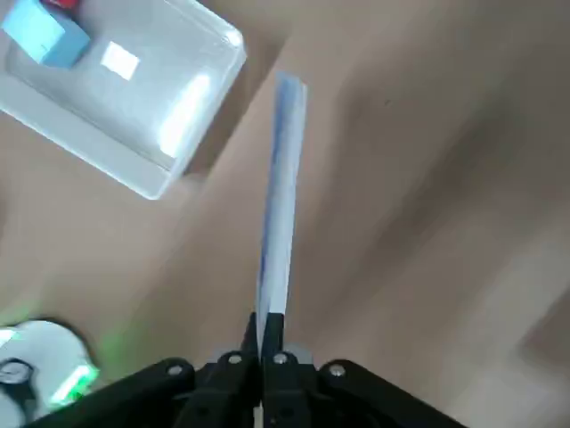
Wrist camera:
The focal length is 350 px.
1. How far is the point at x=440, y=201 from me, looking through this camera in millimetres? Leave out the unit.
551
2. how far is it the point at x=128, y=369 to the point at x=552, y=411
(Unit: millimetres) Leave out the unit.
836
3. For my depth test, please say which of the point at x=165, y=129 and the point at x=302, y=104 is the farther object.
point at x=165, y=129
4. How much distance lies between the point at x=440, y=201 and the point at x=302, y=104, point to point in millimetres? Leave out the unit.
426
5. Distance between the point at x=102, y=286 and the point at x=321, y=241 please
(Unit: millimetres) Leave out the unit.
404
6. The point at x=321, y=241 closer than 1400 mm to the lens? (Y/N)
Y
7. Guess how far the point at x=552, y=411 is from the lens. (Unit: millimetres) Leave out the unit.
671
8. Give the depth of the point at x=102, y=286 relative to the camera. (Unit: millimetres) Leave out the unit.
626
